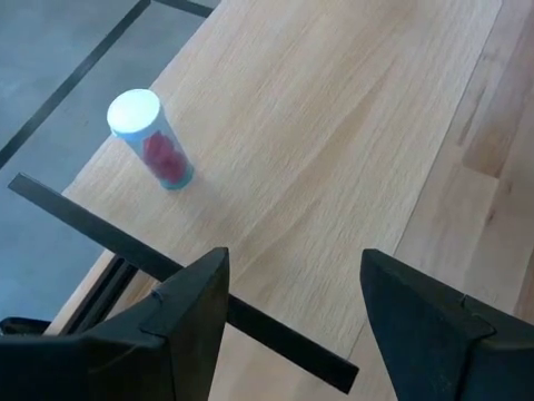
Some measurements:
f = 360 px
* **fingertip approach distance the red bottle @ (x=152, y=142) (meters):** 0.08
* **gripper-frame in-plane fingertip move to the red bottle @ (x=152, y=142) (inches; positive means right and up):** (-3, 1)
